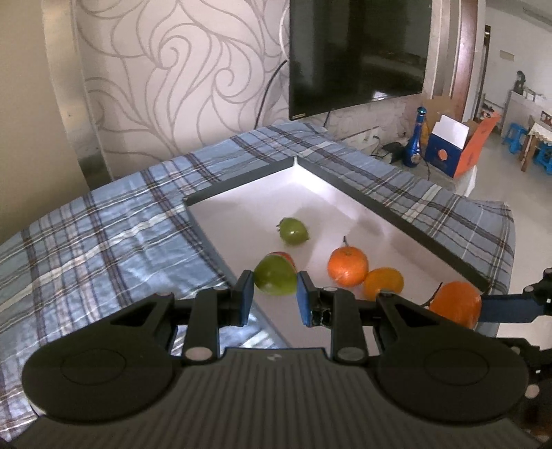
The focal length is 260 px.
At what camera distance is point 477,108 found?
106.26 inches

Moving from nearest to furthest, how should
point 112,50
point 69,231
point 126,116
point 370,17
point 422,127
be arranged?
point 69,231 < point 112,50 < point 126,116 < point 370,17 < point 422,127

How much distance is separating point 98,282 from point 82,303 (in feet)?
0.109

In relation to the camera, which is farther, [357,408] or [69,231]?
[69,231]

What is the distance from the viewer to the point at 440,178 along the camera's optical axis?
1.108m

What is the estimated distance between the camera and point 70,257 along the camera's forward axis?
0.266m

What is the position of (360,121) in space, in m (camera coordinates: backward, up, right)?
(-0.975, 0.396, 0.351)

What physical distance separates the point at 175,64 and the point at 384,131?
1.022 metres

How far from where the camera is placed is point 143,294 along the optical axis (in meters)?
0.236

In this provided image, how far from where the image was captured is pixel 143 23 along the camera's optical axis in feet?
1.145

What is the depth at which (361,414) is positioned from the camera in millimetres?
39

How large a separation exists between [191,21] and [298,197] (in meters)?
0.442

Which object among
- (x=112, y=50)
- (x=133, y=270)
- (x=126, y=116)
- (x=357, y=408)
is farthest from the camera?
(x=126, y=116)

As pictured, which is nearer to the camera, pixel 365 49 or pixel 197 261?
pixel 197 261

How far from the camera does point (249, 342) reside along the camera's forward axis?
20.2 cm

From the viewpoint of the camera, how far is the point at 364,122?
39.25 inches

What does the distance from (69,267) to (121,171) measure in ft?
0.991

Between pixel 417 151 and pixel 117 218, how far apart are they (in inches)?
49.51

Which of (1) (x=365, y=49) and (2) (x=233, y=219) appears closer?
(2) (x=233, y=219)

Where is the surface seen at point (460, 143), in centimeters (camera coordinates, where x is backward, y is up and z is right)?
(-100.5, 36.7, 92.0)

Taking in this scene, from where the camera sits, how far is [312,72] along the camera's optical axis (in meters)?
0.591

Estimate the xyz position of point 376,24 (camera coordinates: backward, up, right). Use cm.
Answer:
(-62.4, 63.3, 33.1)

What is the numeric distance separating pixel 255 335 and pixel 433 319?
0.551 feet
